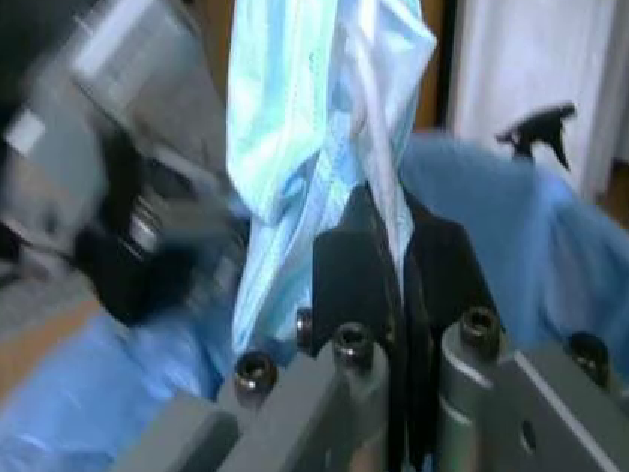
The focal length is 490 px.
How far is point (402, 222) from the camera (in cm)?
11.8
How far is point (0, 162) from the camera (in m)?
0.16
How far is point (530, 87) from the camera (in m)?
0.70
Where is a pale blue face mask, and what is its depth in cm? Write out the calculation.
Pixel: (334, 44)
Opposite edges: (228, 96), (415, 104)
Apparent span = sqrt((415 - 228)**2 + (104 - 96)**2) = 187 px
Real span ~ 5.0 cm
Distance from the camera = focal length * real span / apparent span = 490 * 5.0 / 187 = 13.1 cm
